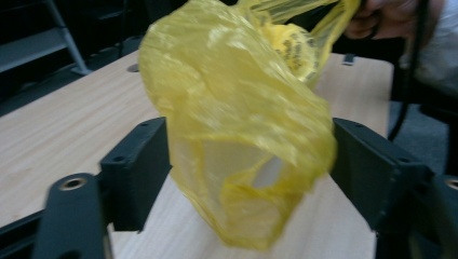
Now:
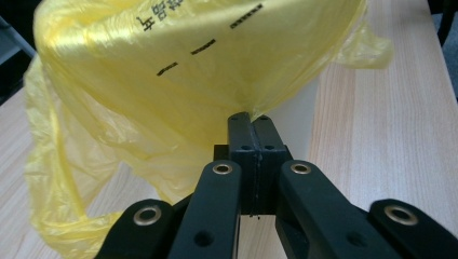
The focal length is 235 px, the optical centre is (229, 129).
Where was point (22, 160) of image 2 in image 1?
[73, 127]
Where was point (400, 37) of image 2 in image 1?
[363, 108]
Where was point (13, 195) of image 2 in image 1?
[64, 149]
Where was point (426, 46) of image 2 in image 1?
[378, 118]
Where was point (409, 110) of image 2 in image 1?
hidden
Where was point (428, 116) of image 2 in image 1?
hidden
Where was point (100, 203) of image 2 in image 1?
hidden
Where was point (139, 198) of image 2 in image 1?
hidden
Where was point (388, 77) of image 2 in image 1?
hidden
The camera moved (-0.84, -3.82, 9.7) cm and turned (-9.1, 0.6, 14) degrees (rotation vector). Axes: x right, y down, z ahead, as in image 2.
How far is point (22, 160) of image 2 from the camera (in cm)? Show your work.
Match in image 1: (73, 127)
Lens distortion: small
With the camera's turn undone = (73, 127) rotated by (9.1, -0.6, -14) degrees = (69, 128)
Parallax in x = 69 - 22 = 47 px
Pixels from centre = 69 - 229 = -160 px
Depth = (focal length * move right - pixels from centre * move ahead) / parallax = (235 * (-0.84) - (-160) * 9.7) / 47 = (-197.4 - (-1552)) / 47 = 1354.6 / 47 = 28.8 cm
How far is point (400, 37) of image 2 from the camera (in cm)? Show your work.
Match in image 1: (363, 108)
Lens distortion: small
With the camera's turn undone = (363, 108) rotated by (9.1, -0.6, -14) degrees = (351, 37)
Parallax in x = 351 - 400 = -49 px
Pixels from centre = 351 - 229 = 122 px
Depth = (focal length * move right - pixels from centre * move ahead) / parallax = (235 * (-0.84) - 122 * 9.7) / (-49) = (-197.4 - 1183.4) / (-49) = -1380.8 / (-49) = 28.2 cm
